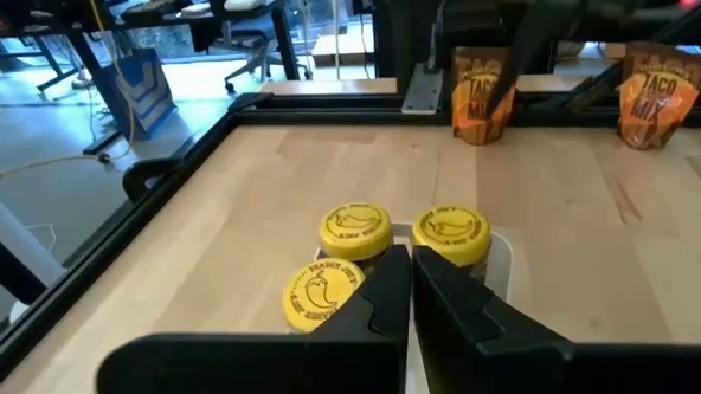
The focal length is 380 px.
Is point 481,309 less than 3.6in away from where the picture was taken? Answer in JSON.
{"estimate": true}
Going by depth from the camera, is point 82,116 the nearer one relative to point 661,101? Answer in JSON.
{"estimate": false}
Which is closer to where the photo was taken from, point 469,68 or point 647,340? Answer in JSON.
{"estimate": "point 647,340"}
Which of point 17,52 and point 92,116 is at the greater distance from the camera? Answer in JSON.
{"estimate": "point 17,52"}
